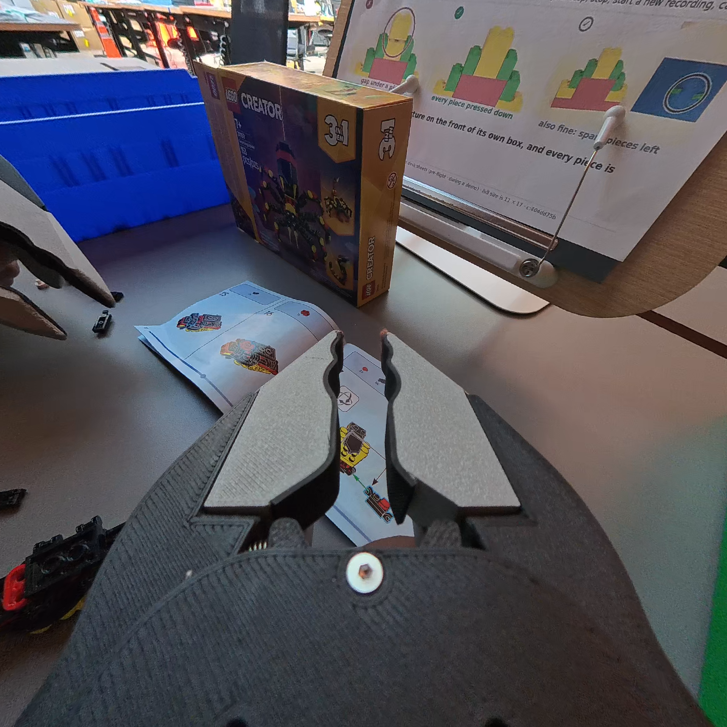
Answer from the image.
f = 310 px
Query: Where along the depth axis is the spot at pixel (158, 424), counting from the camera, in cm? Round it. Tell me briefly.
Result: The distance from the camera to the spot at pixel (158, 424) is 19 cm.
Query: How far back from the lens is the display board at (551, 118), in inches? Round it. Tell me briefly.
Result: The distance from the camera to the display board at (551, 118) is 8 in.
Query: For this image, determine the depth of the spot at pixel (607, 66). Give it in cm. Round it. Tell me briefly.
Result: The spot at pixel (607, 66) appears at a camera distance of 17 cm.
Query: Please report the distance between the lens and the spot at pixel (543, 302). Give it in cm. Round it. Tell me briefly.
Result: The spot at pixel (543, 302) lies at roughly 28 cm from the camera.
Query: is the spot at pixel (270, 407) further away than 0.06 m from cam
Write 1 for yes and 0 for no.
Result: 1
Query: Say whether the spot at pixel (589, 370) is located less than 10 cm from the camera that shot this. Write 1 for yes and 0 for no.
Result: 0
